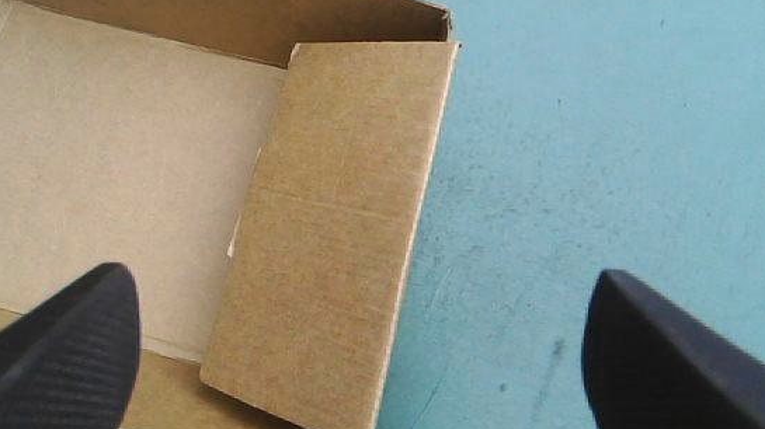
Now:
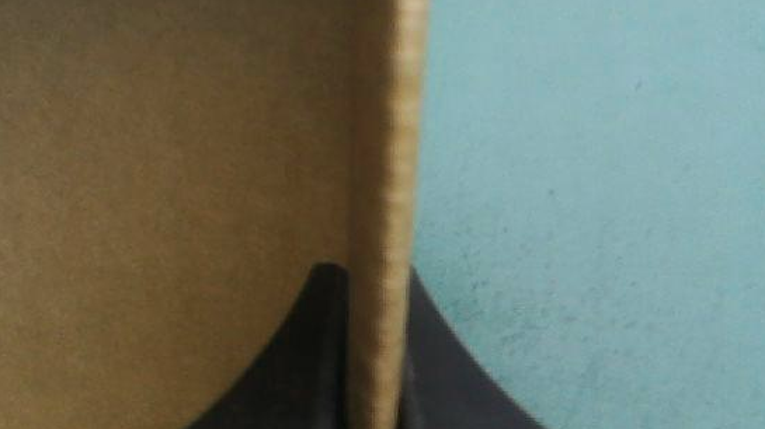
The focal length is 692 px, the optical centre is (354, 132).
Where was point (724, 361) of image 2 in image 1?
[673, 264]
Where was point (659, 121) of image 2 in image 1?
[666, 51]
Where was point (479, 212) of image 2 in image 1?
[486, 101]
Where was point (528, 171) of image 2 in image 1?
[538, 73]
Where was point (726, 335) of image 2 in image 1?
[680, 244]
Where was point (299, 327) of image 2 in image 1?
on the gripper
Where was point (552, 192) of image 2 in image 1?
[555, 96]
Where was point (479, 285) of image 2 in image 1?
[473, 163]
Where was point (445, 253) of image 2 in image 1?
[449, 130]
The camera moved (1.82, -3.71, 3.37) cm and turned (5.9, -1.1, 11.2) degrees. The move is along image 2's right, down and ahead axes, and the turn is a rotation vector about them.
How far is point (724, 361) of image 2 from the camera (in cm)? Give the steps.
In image 1: (673, 264)
Lens distortion: small
With the camera's turn undone = (673, 264) rotated by (-5.9, 1.1, -11.2) degrees = (723, 272)
Shift in y = 272 - 361 = -89 px
Pixels from centre = 272 - 132 = 140 px
Depth = (focal length * move down - pixels from centre * move ahead) / shift = (692 * (-3.71) - 140 * 3.37) / (-89) = (-2567.32 - 471.8) / (-89) = -3039.12 / (-89) = 34.1 cm
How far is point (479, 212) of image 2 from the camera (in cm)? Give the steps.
In image 1: (486, 101)
Lens distortion: small
With the camera's turn undone = (486, 101) rotated by (-5.9, 1.1, -11.2) degrees = (498, 145)
Shift in y = 145 - 212 = -67 px
Pixels from centre = 145 - 132 = 13 px
Depth = (focal length * move down - pixels from centre * move ahead) / shift = (692 * (-3.71) - 13 * 3.37) / (-67) = (-2567.32 - 43.81) / (-67) = -2611.13 / (-67) = 39.0 cm
